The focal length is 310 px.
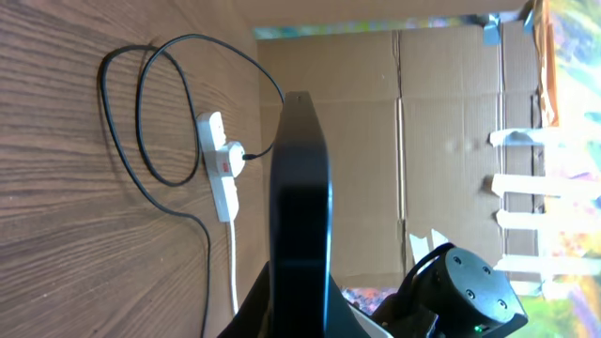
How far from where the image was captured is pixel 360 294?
98.8cm

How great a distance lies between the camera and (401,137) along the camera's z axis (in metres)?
0.958

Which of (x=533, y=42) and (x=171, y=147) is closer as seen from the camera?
(x=171, y=147)

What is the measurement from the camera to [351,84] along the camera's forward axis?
0.964 metres

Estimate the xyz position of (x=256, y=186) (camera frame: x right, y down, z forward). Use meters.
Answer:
(-0.128, 0.048, 0.877)

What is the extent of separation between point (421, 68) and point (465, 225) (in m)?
0.514

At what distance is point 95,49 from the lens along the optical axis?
27.9 cm

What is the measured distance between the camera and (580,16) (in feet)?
2.982

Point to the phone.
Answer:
(300, 188)

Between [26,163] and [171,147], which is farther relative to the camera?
[171,147]

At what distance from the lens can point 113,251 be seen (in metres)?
0.291

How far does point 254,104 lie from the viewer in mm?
895

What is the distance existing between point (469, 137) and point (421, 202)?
0.249 metres

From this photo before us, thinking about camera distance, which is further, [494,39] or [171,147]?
[494,39]

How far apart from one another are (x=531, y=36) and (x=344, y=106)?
0.603m

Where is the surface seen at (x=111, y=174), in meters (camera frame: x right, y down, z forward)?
(-0.185, 0.004, 0.294)

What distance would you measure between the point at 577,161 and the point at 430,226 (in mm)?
479

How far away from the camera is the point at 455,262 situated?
0.228 metres
